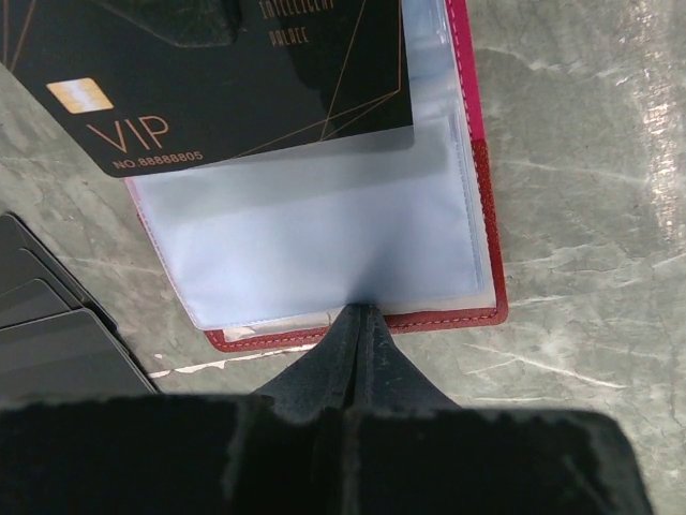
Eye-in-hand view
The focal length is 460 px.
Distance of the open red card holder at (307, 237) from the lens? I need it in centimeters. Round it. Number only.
13
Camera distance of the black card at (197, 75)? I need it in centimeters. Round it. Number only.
10
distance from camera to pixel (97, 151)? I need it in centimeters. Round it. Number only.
12
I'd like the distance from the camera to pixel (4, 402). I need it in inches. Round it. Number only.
9
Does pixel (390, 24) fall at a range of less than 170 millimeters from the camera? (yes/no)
Yes
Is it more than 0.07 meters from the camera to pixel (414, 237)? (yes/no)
Yes
